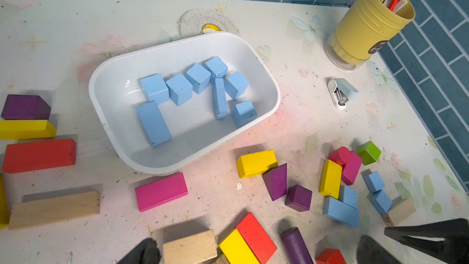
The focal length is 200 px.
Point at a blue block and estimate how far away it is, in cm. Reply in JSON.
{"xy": [158, 133], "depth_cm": 29.3}
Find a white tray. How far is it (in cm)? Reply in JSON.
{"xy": [199, 132], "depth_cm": 32.8}
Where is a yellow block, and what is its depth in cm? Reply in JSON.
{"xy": [243, 261], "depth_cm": 26.4}
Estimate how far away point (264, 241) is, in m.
0.283
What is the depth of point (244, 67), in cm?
38.8
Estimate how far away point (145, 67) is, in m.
0.302
